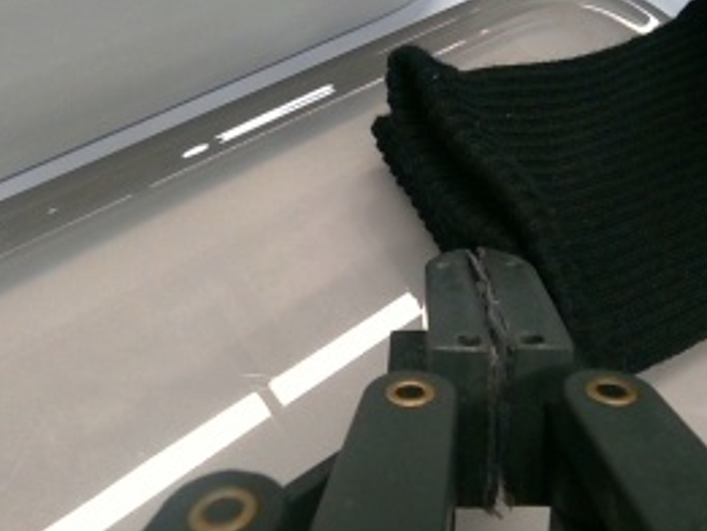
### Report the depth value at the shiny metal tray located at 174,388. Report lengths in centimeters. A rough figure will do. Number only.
12

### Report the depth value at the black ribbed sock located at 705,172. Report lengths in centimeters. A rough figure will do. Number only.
12

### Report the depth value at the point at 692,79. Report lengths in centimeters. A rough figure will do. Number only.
14

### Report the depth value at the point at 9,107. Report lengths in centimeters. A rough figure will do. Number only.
12

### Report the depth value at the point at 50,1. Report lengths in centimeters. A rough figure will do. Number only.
11

